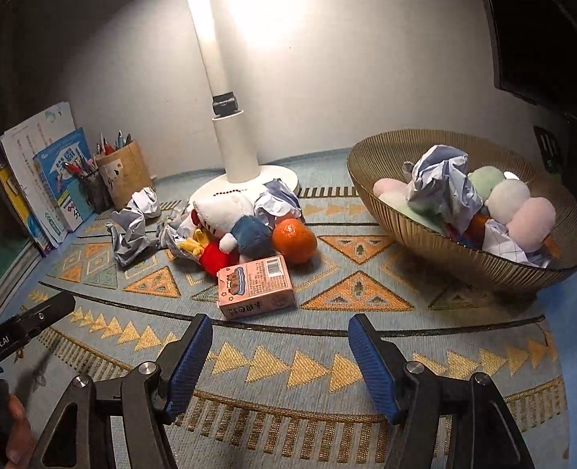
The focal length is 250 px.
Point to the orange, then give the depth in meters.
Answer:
(294, 240), 0.201 meters

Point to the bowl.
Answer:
(392,158)

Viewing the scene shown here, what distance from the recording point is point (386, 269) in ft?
0.654

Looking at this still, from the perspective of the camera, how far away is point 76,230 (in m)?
0.410

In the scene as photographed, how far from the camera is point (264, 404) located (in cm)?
12.5

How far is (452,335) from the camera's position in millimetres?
137

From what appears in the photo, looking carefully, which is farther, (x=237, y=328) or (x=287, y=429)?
(x=237, y=328)

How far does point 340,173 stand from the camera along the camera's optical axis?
14.37 inches

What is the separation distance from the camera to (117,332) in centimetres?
18.1

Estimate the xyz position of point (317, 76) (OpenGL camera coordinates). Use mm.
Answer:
(45, 235, -312)

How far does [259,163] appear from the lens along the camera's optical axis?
16.28 inches

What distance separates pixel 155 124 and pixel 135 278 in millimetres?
316

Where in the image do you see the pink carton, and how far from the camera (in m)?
(254,287), 0.181 m

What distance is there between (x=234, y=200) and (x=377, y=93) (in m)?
0.269

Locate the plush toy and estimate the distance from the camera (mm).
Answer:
(228,223), 213 mm

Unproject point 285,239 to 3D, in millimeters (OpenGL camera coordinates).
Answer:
(-3, -4, -203)

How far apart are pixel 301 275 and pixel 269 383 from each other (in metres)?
0.098

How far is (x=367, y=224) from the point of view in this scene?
0.255 metres

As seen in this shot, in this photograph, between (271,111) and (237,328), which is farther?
(271,111)

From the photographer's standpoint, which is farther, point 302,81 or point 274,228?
point 302,81

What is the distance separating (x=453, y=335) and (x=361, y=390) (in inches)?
3.10
